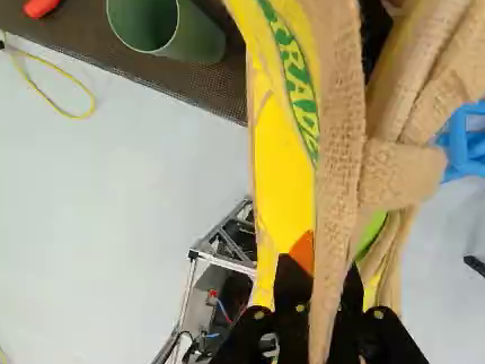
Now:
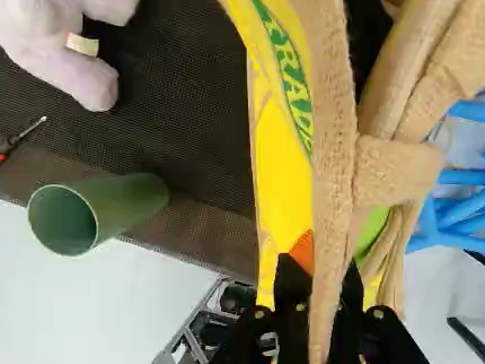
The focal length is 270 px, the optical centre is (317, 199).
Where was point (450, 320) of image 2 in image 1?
[467, 258]
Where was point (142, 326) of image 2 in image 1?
[166, 250]
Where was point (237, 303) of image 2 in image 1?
hidden
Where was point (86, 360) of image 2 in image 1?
[110, 282]
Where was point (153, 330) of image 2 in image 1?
[177, 255]
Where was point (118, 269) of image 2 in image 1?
[144, 192]
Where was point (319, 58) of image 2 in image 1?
moved
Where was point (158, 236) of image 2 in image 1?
[211, 94]
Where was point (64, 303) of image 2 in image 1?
[90, 225]
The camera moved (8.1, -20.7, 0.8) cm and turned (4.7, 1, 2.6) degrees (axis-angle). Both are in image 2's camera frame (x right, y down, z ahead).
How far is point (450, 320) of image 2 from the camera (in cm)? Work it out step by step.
Match in image 1: (467, 258)
Lens distortion: small
Without the rotation = (467, 258) rotated by (-4.7, -1, -2.6) degrees = (467, 274)
Parallax in y = 274 - 320 = -46 px
Pixels from centre = 274 - 199 = 75 px
Depth = (focal length * move down - pixels from centre * move ahead) / parallax = (270 * (-20.7) - 75 * 0.8) / (-46) = (-5589 - 60) / (-46) = -5649 / (-46) = 122.8 cm
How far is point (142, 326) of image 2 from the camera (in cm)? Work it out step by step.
Match in image 1: (166, 250)
Lens distortion: small
Without the rotation = (166, 250) rotated by (-4.7, -1, -2.6) degrees = (160, 281)
Parallax in y = 281 - 326 = -45 px
Pixels from centre = 281 - 199 = 82 px
Depth = (focal length * move down - pixels from centre * move ahead) / parallax = (270 * (-20.7) - 82 * 0.8) / (-45) = (-5589 - 65.6) / (-45) = -5654.6 / (-45) = 125.7 cm
